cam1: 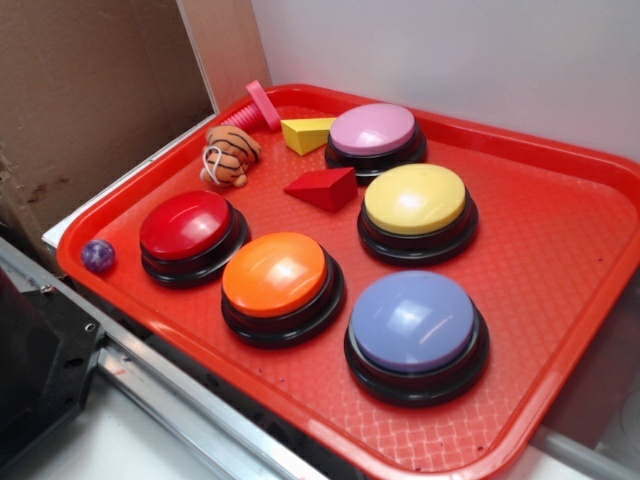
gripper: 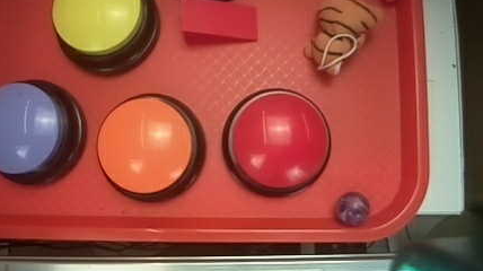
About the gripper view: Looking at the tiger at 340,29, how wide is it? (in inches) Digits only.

2.3

